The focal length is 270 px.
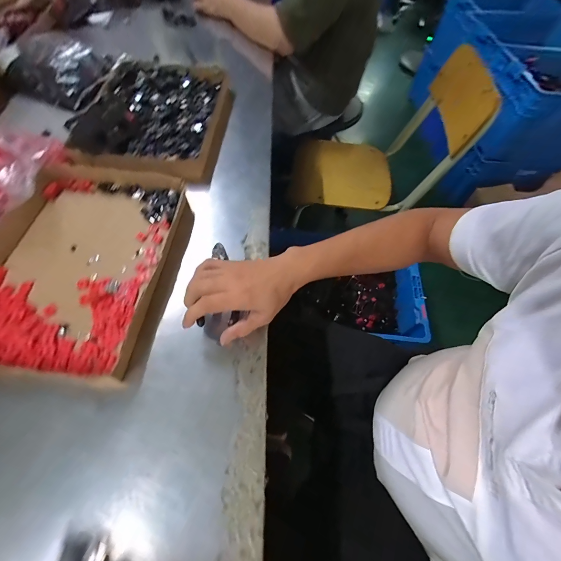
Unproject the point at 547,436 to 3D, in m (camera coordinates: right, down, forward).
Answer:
(0.196, 0.115, 0.201)

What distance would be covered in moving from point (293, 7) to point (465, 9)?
1.380m

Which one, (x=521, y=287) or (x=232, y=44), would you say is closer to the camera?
(x=521, y=287)

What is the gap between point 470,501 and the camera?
26.3cm

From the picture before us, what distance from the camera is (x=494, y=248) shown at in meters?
0.287

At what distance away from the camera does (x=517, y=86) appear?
1079mm

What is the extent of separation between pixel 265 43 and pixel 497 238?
2.589ft

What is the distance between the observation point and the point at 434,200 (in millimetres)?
1454

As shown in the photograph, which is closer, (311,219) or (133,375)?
(133,375)

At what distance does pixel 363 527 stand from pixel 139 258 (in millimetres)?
554

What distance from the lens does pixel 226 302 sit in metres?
0.310

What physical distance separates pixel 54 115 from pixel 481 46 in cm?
185.6

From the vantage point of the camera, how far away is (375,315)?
1004 mm

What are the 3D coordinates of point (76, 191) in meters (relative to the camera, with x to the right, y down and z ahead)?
(-0.336, -0.147, 0.450)

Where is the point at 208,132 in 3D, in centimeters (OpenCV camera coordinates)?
(-13.9, -28.5, 52.7)

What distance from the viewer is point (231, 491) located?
278 mm

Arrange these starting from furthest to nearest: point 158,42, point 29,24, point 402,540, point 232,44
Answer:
1. point 158,42
2. point 232,44
3. point 29,24
4. point 402,540

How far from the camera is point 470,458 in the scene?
277 mm

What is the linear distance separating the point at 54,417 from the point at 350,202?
1.030 m

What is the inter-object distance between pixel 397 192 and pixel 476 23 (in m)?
0.921

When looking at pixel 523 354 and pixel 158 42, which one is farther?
pixel 158 42

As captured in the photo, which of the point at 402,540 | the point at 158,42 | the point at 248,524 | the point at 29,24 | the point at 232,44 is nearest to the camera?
the point at 248,524

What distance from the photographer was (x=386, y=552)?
1.399 ft
